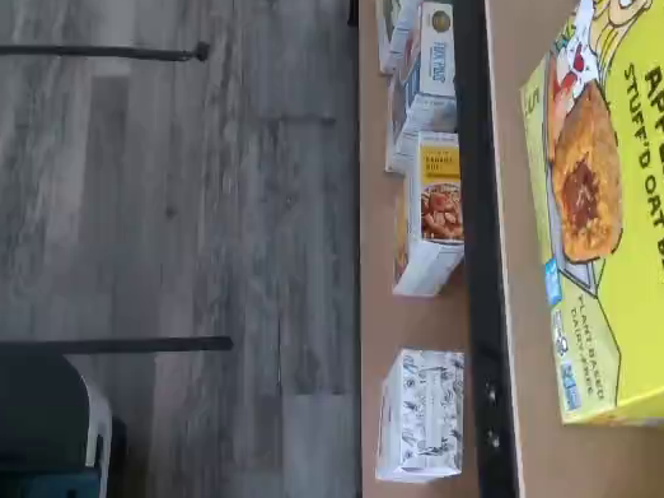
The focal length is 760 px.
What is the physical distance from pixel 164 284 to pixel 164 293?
0.041 feet

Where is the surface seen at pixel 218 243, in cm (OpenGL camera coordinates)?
(-15.8, 0.7, -105.9)

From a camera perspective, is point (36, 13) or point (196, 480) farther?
point (36, 13)

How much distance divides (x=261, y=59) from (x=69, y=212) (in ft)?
1.176

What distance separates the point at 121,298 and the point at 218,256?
14.1 cm

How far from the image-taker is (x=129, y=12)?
3.846 ft

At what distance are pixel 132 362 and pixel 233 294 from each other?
15.9 cm

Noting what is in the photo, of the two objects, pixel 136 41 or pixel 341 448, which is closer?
pixel 341 448

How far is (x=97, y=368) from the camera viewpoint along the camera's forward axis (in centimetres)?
100.7

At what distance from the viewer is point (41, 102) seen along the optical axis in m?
1.119

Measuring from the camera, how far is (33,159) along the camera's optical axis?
1091 mm

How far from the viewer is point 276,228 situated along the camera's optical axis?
42.09 inches

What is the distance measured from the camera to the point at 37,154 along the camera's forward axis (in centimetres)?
109.4

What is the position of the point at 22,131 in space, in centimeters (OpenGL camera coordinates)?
(-44.2, 16.7, -110.4)

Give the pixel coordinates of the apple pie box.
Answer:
(630, 201)

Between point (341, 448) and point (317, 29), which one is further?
point (317, 29)

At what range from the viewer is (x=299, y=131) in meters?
1.118

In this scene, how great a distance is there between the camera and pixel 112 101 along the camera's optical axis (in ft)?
3.682
